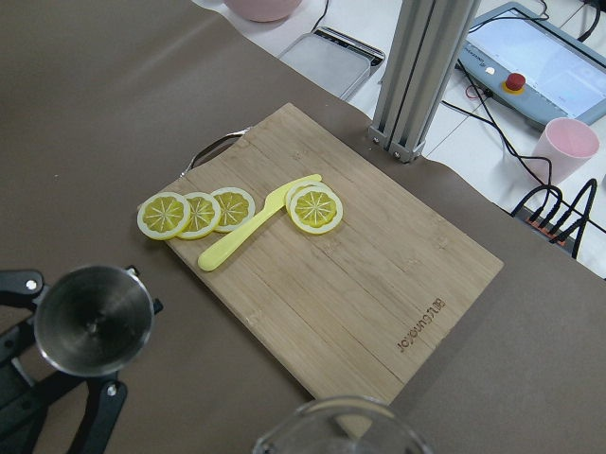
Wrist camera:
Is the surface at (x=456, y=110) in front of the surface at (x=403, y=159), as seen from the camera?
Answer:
No
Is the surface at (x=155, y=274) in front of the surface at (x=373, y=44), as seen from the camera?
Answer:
Yes
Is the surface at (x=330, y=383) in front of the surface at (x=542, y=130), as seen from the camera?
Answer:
Yes
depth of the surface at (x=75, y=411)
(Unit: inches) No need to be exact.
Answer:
The depth is 15 inches.
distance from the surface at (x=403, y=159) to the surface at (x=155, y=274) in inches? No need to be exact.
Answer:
That's roughly 13 inches.
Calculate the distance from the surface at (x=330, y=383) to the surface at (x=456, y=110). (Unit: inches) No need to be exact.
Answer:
Roughly 21 inches.
